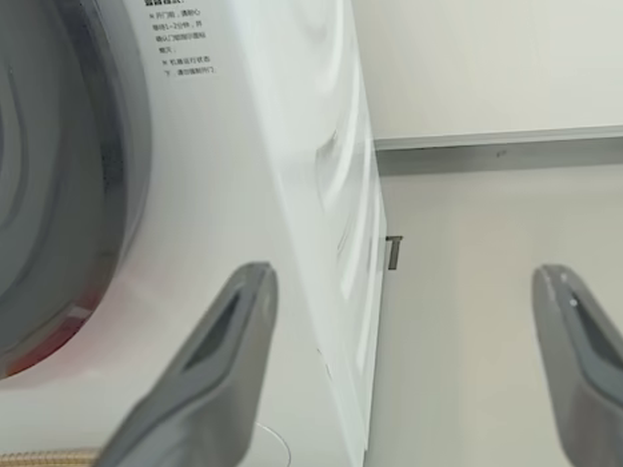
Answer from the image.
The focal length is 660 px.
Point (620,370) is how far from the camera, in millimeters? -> 81
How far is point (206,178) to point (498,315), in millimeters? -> 476
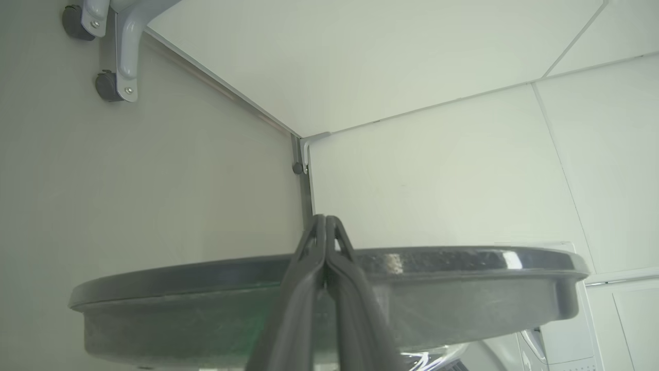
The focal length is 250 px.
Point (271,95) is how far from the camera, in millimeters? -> 838
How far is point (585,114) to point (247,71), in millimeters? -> 1068
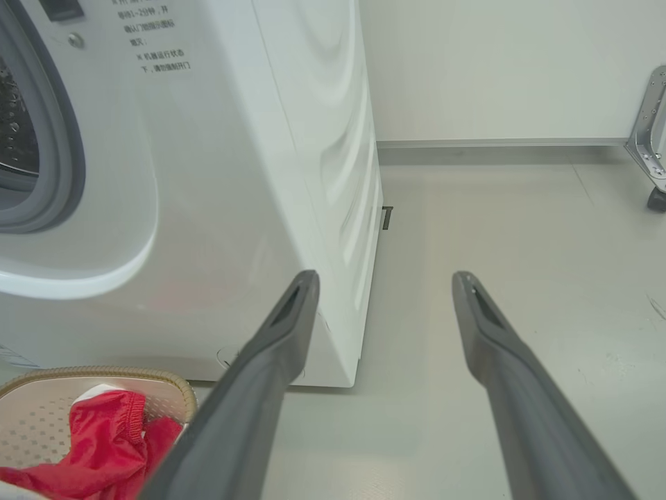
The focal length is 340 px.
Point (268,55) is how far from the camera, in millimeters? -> 210
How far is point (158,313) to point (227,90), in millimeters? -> 265
